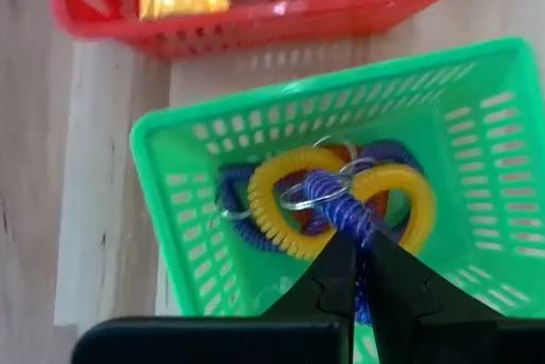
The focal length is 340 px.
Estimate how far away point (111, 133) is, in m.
0.160
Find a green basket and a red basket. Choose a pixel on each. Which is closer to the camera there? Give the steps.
Green basket: pixel (452, 102), depth ≈ 17.1 cm
Red basket: pixel (264, 19), depth ≈ 12.0 cm
Comparison: 12.0 < 17.1
Closer to the camera: red basket
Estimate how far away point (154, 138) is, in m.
0.113
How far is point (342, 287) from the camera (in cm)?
6.9
